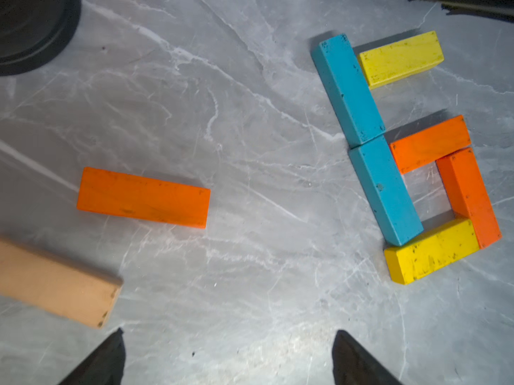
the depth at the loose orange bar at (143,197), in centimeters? ~17.1 cm
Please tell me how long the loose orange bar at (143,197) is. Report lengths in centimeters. ~8.8 cm
